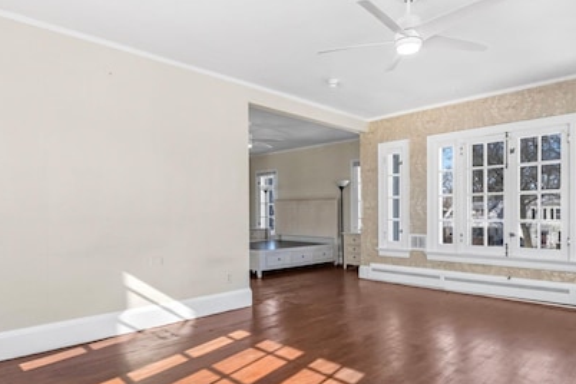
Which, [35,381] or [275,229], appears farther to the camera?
[275,229]

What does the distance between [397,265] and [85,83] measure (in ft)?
17.3

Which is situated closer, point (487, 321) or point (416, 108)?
point (487, 321)

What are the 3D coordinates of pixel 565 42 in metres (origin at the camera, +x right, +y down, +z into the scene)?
(2.75, -1.47, 4.09)

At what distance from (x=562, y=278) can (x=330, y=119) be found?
3949 millimetres

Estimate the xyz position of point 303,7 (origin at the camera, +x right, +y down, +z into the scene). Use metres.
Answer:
(0.12, -1.47, 3.36)

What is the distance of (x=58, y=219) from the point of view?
3.64 metres

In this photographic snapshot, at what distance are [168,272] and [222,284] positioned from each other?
765 millimetres

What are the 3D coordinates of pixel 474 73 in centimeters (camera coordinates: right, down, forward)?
(227, -142, 499)

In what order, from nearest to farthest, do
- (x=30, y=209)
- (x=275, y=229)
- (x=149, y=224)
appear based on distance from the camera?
1. (x=30, y=209)
2. (x=149, y=224)
3. (x=275, y=229)

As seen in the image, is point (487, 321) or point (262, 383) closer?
point (262, 383)

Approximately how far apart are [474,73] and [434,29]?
1890mm

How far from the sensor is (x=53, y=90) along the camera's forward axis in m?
3.71

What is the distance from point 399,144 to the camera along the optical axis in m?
6.90

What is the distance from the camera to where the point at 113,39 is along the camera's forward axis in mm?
4024

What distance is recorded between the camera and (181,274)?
14.7 feet

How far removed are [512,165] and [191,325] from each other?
4716mm

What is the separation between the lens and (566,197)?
5.08 metres

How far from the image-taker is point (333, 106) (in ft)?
21.4

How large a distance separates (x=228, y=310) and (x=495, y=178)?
4.15 m

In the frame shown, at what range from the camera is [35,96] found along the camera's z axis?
3597 millimetres

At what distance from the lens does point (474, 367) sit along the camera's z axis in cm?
307

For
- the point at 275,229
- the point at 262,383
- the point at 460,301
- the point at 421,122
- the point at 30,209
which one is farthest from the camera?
the point at 275,229
